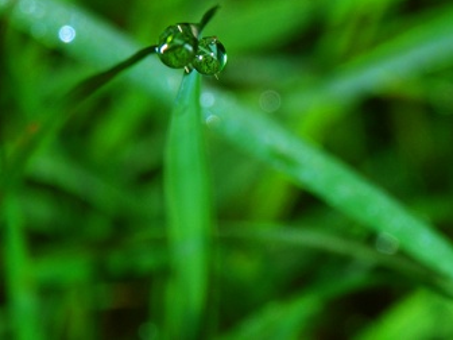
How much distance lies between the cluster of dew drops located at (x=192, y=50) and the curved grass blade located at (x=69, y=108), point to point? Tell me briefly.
I'd say 0.014 m.
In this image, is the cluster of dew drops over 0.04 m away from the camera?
yes
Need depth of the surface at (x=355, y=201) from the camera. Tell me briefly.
Roughly 0.086 m from the viewpoint.
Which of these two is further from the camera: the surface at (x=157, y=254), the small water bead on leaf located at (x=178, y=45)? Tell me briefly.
The surface at (x=157, y=254) sits farther back.
